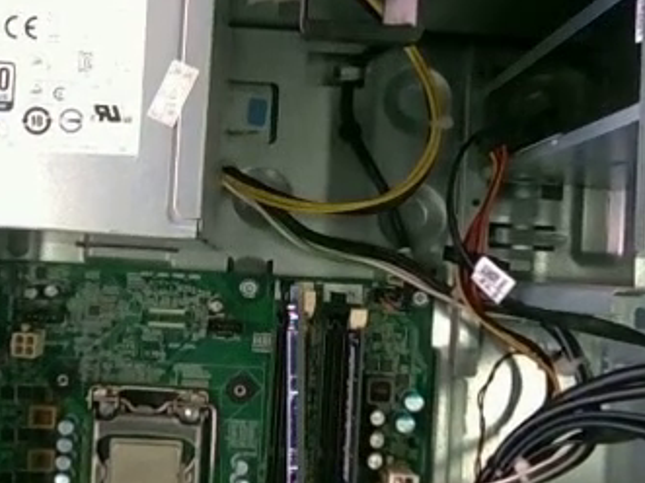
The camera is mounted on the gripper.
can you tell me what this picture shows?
it's a view inside an open desktop computer, with a green motherboard, a metal power supply and bundles of coloured cables.
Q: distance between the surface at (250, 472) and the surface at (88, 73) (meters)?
about 0.198 m
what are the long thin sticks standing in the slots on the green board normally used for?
they're memory modules, used to hold data the computer is working on.
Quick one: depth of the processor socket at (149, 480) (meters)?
about 0.312 m
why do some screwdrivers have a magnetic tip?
it helps hold steel screws on the tip so they don't drop while you're placing them.
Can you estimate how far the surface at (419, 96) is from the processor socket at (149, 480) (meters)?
about 0.201 m
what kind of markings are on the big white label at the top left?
it has black printed certification symbols, including a ce mark.
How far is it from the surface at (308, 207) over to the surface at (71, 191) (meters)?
about 0.136 m
